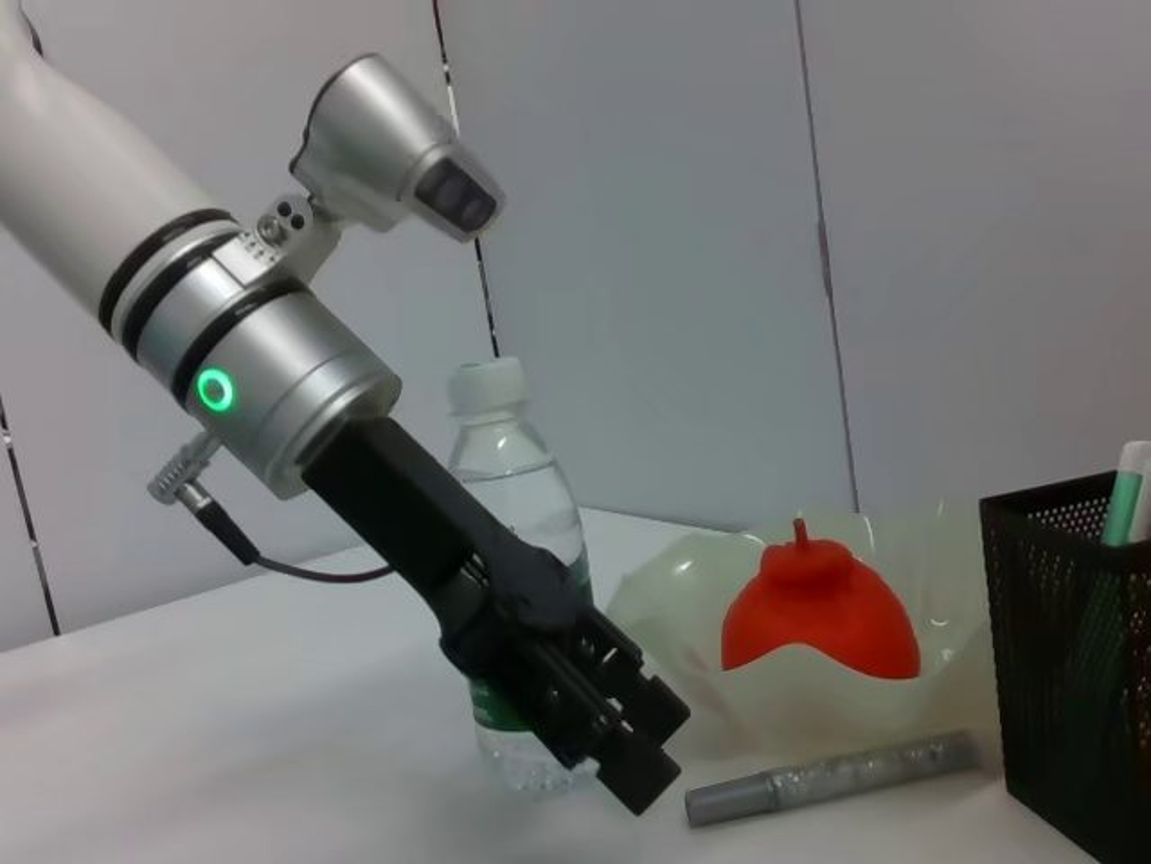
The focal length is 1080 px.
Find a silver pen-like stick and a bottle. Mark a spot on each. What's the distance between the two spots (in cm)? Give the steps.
Silver pen-like stick: pixel (837, 782), depth ≈ 41.4 cm
Bottle: pixel (542, 508), depth ≈ 43.8 cm
Difference across the image ≈ 15.1 cm
Depth difference = 43.8 - 41.4 = 2.4 cm
Straight-line distance = √(difference across the image² + depth difference²) = √(15.1² + 2.4²) = 15.3 cm
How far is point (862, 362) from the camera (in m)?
0.665
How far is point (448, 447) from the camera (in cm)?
99.0
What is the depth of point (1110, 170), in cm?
51.6
